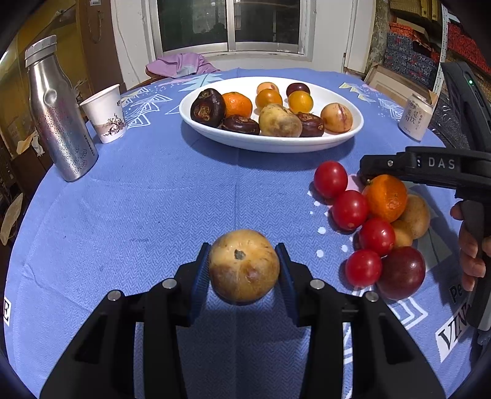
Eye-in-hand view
width of the tan round fruit in scene ... 3.9 centimetres
lens-to-mandarin distance ... 11.4 centimetres
closest between the blue tablecloth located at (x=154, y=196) and the paper cup ... the blue tablecloth
the tan round fruit distance to camera ... 9.3 centimetres
